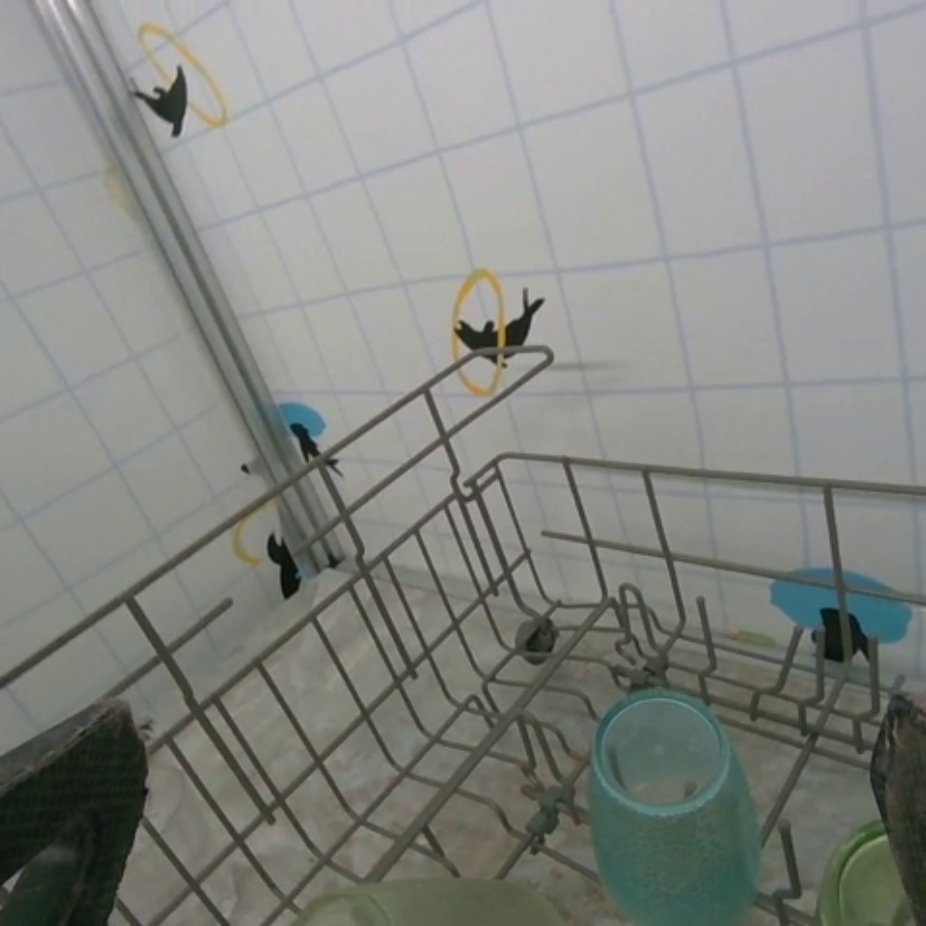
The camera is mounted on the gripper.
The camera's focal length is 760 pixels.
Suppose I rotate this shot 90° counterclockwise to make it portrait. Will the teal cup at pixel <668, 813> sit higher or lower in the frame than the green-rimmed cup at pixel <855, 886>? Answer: lower
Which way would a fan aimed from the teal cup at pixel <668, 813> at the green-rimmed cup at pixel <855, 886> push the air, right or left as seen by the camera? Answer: right
